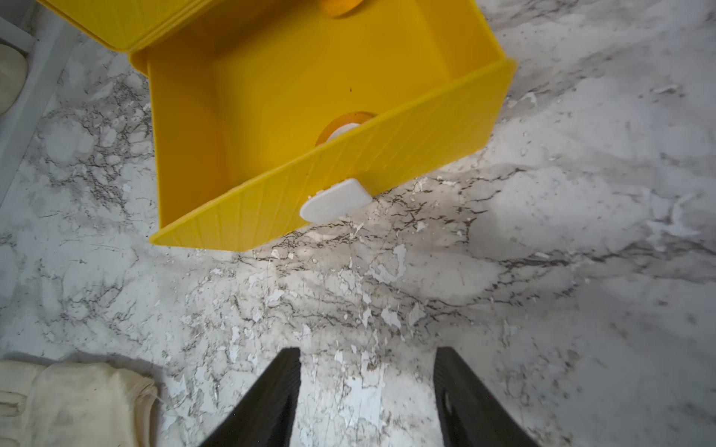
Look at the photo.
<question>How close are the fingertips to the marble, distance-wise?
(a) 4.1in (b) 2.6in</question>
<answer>(a) 4.1in</answer>
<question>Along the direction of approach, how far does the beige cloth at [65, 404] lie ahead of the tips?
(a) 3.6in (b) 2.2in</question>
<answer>(b) 2.2in</answer>
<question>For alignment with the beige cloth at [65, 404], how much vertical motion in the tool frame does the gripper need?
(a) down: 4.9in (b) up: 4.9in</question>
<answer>(a) down: 4.9in</answer>
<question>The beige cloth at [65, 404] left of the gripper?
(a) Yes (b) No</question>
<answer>(a) Yes</answer>
